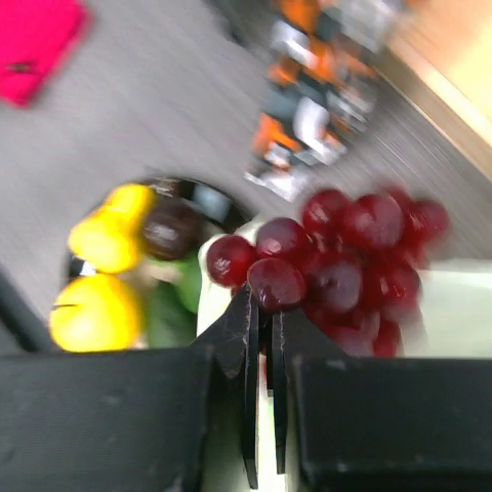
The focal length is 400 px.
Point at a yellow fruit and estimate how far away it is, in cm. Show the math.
Position in the image: (96, 317)
Edge pixels: (51, 314), (143, 310)
Apparent size = √((143 - 51)² + (314 - 310)²) = 92 px
Actual size ≈ 8.2 cm
Depth = focal length × actual size / apparent size = 400 × 8.2 / 92 = 35.7 cm
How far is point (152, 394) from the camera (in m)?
0.037
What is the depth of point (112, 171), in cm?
44.6
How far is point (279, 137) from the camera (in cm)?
40.5
